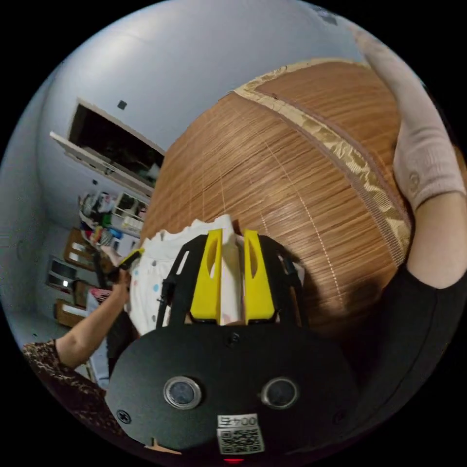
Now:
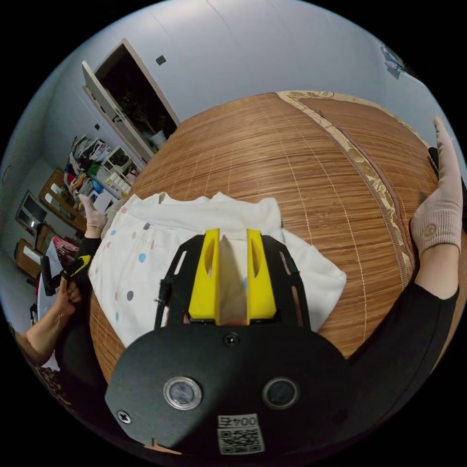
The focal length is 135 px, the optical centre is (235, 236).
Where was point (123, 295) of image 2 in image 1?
[150, 319]
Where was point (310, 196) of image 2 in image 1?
[264, 196]
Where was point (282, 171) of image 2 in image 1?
[240, 180]
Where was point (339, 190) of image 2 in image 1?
[293, 177]
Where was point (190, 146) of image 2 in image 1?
[174, 178]
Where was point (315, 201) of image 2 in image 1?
[270, 199]
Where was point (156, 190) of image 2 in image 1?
[158, 228]
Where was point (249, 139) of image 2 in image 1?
[214, 156]
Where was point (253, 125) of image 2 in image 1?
[216, 139]
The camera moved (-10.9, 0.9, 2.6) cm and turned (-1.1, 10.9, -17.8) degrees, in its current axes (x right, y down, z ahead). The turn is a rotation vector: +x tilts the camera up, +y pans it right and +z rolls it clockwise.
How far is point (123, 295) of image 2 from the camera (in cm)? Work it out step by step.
Same point in image 1: (150, 319)
Lens distortion: too large to triangulate
Depth ≈ 22.0 cm
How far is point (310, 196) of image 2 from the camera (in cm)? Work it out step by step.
Same point in image 1: (264, 196)
Lens distortion: too large to triangulate
Depth ≈ 22.2 cm
